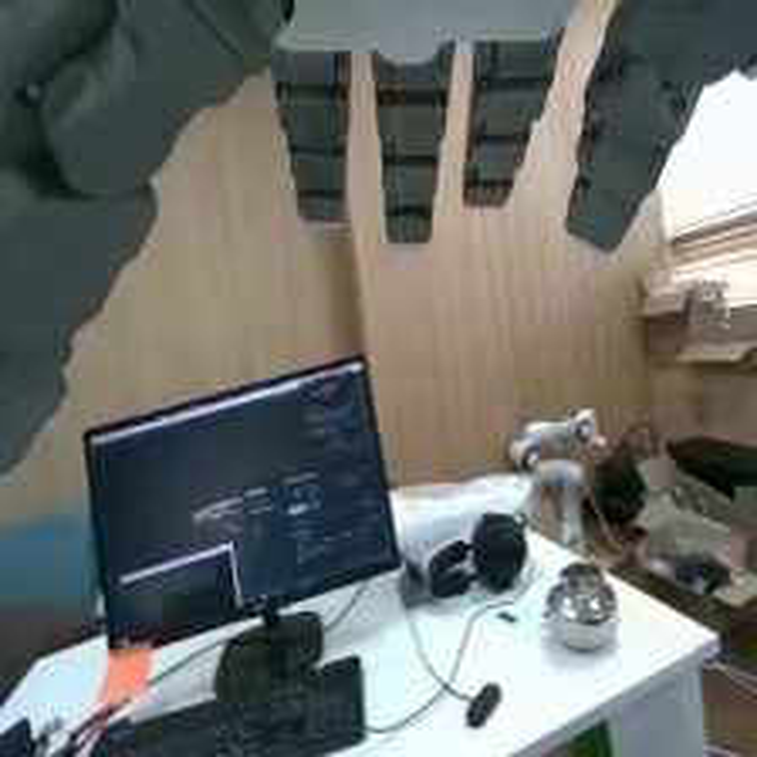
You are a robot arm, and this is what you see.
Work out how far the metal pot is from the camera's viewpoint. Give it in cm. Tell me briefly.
Close to 73.8 centimetres.
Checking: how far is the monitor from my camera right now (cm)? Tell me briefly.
Around 86.1 centimetres.
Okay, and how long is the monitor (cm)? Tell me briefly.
53.6 centimetres.
